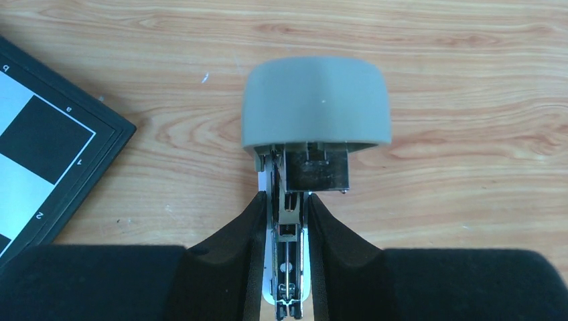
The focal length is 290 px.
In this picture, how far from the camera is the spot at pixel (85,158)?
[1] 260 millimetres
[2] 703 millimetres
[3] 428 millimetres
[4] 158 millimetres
4
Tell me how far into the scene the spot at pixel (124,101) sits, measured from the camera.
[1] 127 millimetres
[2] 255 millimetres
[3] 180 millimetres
3
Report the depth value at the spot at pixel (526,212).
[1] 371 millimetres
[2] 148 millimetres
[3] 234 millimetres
3
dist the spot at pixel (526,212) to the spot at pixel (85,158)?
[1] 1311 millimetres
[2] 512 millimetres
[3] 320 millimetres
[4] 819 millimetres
3
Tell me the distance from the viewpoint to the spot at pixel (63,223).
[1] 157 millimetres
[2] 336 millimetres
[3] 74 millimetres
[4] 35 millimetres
1
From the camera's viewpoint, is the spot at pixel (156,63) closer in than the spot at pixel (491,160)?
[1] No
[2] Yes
2
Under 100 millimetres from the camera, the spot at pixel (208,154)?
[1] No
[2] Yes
1
